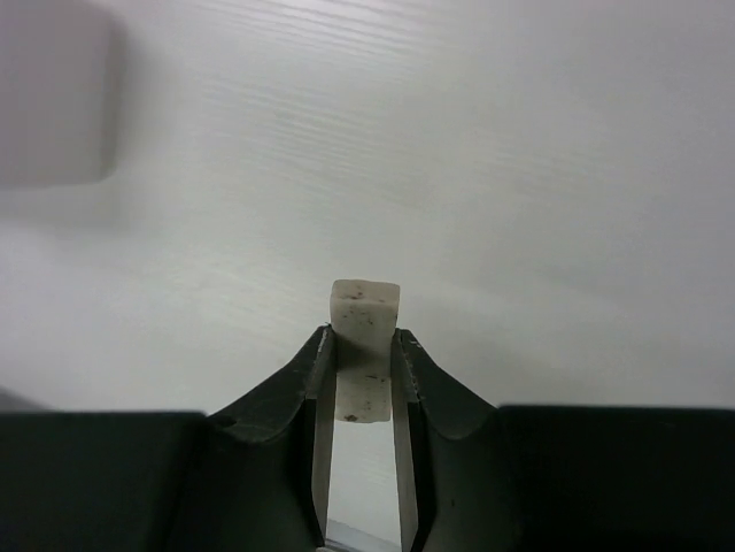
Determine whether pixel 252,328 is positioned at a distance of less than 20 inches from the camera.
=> Yes
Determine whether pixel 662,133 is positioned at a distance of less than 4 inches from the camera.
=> No
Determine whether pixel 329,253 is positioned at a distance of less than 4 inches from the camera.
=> No
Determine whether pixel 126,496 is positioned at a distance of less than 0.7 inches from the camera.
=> No
